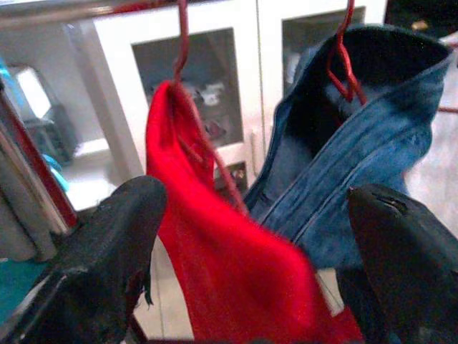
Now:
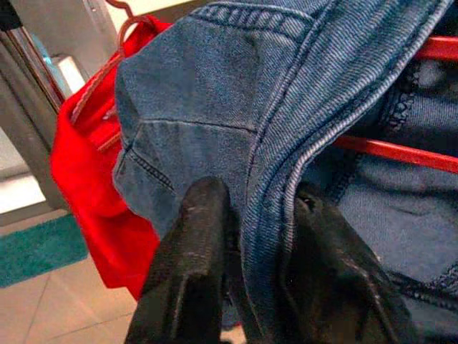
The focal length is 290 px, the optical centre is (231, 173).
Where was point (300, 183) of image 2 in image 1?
on the gripper
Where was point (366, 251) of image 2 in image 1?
on the gripper
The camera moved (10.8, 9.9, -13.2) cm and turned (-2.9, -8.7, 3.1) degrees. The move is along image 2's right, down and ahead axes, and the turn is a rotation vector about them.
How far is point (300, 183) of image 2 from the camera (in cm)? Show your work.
Same point in image 1: it moves with the camera, so can't triangulate
Estimated depth ≈ 7.9 cm
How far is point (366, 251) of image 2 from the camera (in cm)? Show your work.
Same point in image 1: it moves with the camera, so can't triangulate
Estimated depth ≈ 6.3 cm
